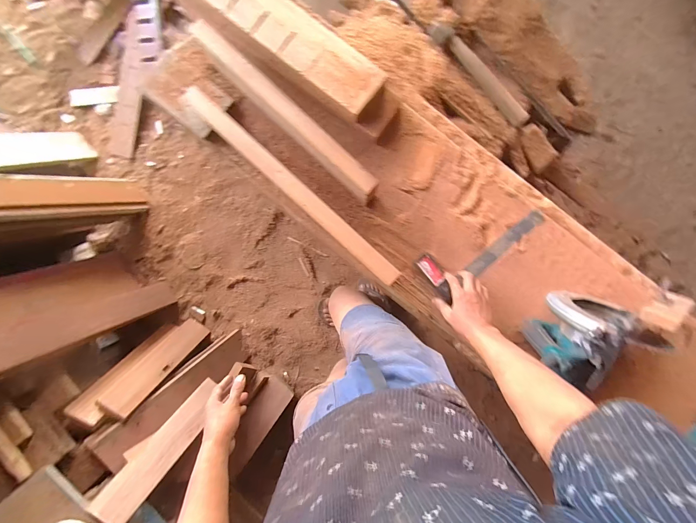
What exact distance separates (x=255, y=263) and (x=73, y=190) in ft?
2.272

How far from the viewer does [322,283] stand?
1355 millimetres

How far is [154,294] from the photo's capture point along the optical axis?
133.7 cm

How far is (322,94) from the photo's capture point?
0.646 meters

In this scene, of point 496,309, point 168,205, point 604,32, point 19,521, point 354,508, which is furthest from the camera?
point 604,32

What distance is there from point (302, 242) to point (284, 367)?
1.863 ft

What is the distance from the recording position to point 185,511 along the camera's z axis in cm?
42.2

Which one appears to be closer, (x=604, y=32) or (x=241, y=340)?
(x=241, y=340)

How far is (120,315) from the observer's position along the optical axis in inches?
48.54

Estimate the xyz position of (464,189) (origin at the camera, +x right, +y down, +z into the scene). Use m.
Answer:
(0.276, -0.170, 0.716)

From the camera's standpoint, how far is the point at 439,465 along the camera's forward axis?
0.301 m

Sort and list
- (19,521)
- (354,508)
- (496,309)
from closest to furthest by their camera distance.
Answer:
(354,508) → (496,309) → (19,521)

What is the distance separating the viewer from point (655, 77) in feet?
4.939

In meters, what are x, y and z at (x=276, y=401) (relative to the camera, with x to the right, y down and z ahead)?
(-0.302, 0.589, 1.278)

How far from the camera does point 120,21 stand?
4.073 feet

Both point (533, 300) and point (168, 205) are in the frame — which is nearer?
point (533, 300)

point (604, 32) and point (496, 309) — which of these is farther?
point (604, 32)

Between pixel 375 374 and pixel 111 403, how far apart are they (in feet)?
3.185

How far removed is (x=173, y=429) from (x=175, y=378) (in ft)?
0.658

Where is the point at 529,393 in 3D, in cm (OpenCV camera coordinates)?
(24.1, 17.5, 40.3)

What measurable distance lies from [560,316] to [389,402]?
0.395 m

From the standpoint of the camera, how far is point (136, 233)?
1360mm

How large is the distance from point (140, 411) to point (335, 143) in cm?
110.8
